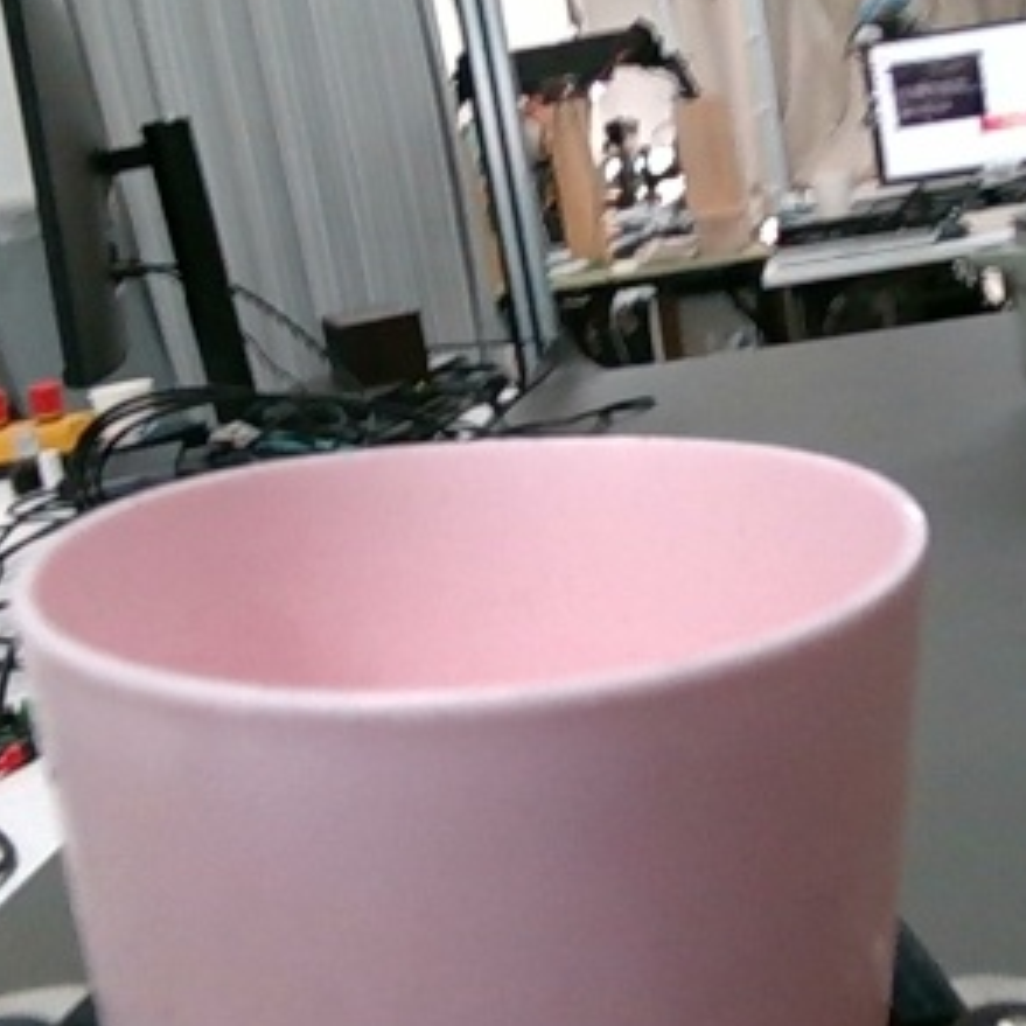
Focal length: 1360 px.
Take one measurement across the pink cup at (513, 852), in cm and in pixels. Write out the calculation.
Real size: about 6.3 cm
Edges: (68, 852), (901, 852)
Apparent size = 901 - 68 = 833 px
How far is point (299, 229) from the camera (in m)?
2.731
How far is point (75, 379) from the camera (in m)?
0.890
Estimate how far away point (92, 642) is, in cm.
10.7
